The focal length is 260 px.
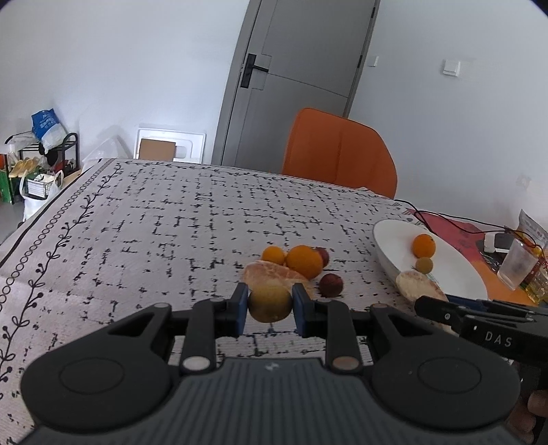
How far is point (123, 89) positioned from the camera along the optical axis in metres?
1.262

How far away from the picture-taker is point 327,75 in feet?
4.943

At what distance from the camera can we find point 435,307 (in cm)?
16.7

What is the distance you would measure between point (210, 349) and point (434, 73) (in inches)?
56.53

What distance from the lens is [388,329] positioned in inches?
2.91

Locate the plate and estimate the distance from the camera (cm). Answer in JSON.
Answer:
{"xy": [387, 239], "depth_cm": 35.3}

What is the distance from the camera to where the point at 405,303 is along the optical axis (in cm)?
26.7

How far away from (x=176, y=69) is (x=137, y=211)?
1.464 m

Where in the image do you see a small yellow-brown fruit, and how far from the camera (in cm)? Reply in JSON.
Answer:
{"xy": [270, 303], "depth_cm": 13.0}

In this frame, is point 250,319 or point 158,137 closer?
point 250,319

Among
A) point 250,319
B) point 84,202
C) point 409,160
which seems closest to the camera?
point 250,319

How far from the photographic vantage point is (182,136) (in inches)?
59.67

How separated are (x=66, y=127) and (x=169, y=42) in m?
0.923

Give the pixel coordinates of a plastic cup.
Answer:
(516, 268)

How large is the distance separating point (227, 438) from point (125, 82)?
1.810 metres

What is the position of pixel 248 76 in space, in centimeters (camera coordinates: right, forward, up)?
(-14.8, 141.6, 96.8)

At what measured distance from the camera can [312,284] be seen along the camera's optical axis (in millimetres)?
266

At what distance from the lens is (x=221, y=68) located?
4.453ft

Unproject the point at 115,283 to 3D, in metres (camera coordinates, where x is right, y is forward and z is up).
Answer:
(-0.137, 0.191, -0.048)

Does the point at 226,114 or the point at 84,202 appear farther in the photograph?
the point at 226,114
